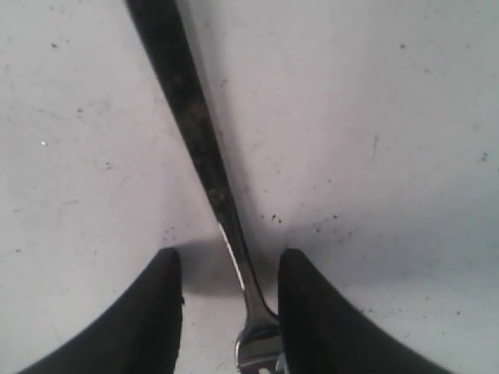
**Question:** Sideways and up-down adjustment to point the claw at the fork seen at [151, 0]? Reply in plain English.
**Answer:** Needs 2 cm to the left and 7 cm up to point at the fork seen at [151, 0].

